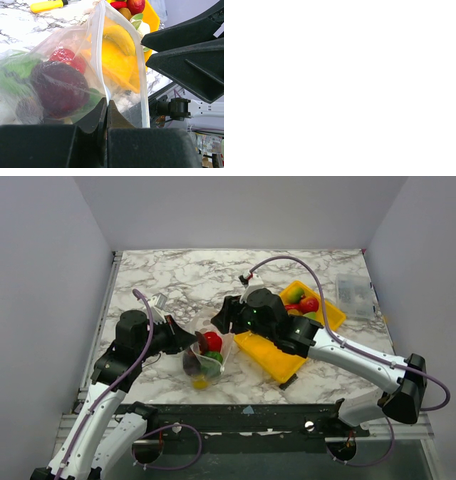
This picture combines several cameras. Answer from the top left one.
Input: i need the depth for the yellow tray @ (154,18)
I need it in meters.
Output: approx. 0.588 m
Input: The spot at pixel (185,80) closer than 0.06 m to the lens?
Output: no
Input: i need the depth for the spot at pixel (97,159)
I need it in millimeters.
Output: approx. 71 mm
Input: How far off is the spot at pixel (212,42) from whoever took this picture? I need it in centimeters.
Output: approx. 12.0 cm
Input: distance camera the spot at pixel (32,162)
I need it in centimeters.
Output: approx. 2.9 cm
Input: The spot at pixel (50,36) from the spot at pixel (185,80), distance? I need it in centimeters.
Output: approx. 31.6 cm
